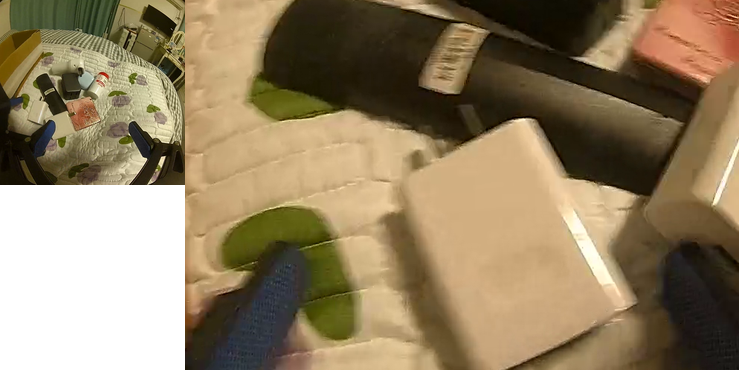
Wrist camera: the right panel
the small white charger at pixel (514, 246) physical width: 1.7 inches.
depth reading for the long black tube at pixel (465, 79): 5.6 inches.
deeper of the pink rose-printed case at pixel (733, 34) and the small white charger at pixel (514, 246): The pink rose-printed case.
